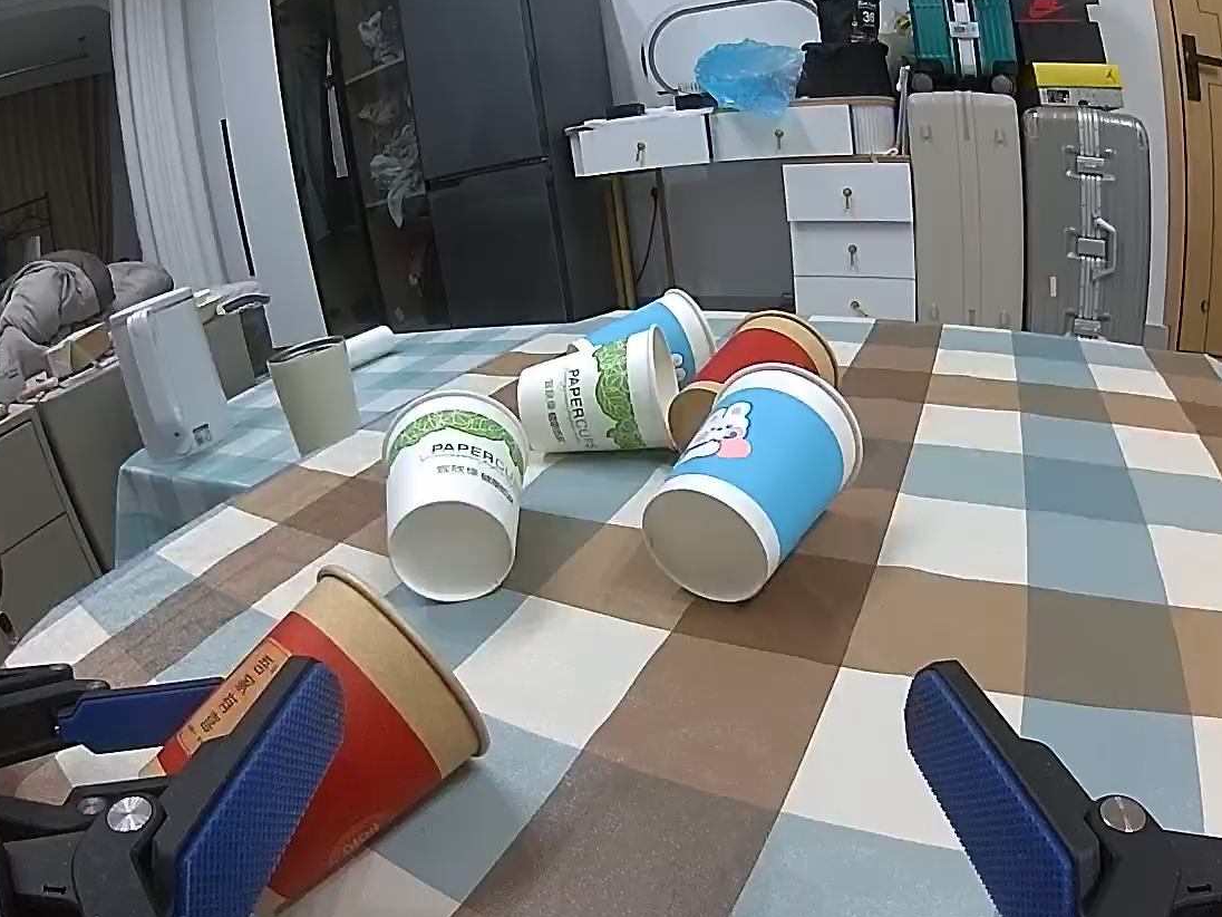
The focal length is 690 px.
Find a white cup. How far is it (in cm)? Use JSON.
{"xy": [590, 399], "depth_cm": 39.0}
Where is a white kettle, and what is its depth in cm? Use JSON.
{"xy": [162, 349], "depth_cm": 81.5}
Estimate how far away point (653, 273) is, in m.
2.620
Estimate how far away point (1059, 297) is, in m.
1.491
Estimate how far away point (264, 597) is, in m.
0.314
